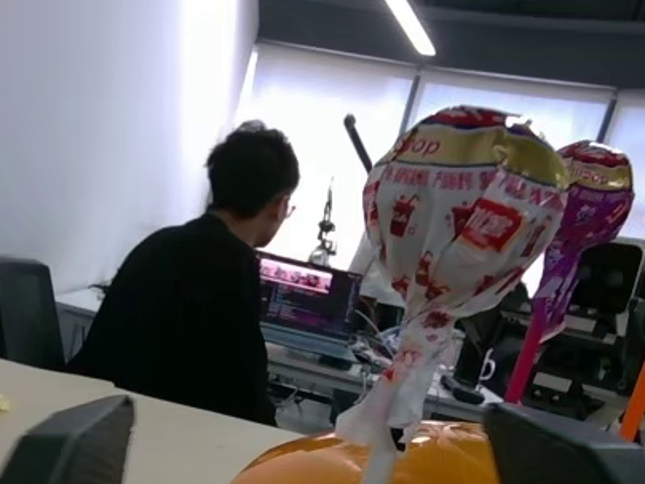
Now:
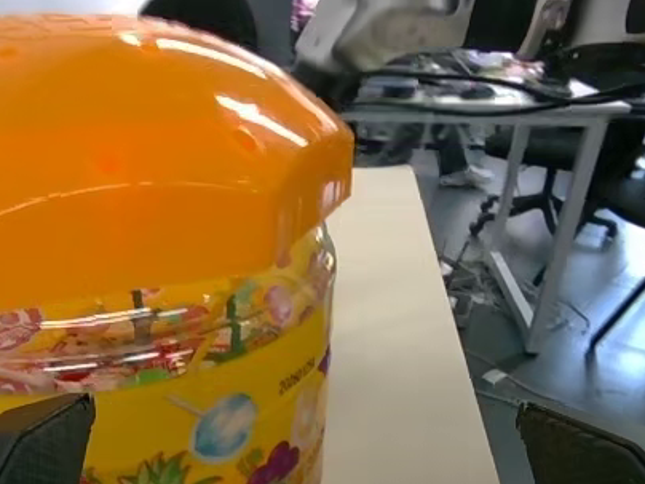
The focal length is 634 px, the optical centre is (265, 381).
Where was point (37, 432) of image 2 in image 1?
on the gripper
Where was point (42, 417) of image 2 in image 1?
on the gripper
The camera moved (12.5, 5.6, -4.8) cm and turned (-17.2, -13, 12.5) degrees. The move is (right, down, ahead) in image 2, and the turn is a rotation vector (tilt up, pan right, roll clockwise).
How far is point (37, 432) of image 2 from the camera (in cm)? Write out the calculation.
In image 1: it moves with the camera, so can't triangulate
Estimated depth ≈ 7.8 cm
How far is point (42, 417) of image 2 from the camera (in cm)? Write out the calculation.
In image 1: it moves with the camera, so can't triangulate
Estimated depth ≈ 8.2 cm
